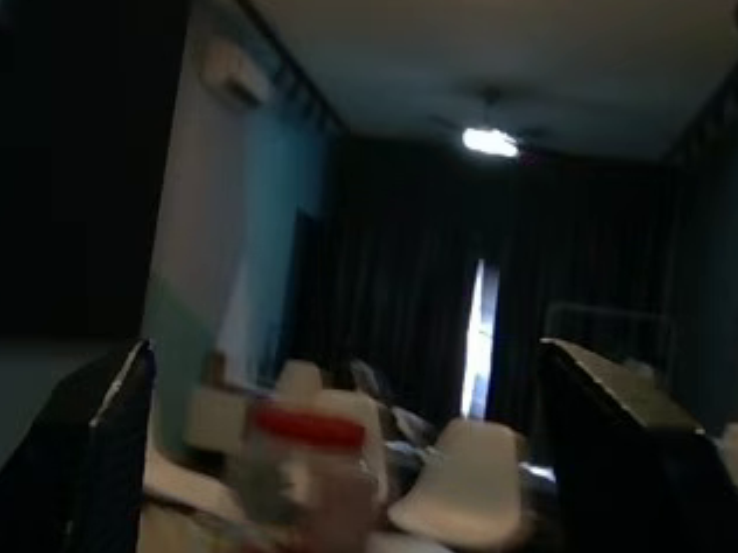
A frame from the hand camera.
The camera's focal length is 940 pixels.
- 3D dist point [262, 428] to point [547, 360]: 0.725 meters.
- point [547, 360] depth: 0.105 meters.
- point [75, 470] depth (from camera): 0.079 meters.
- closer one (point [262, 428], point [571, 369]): Point [571, 369].
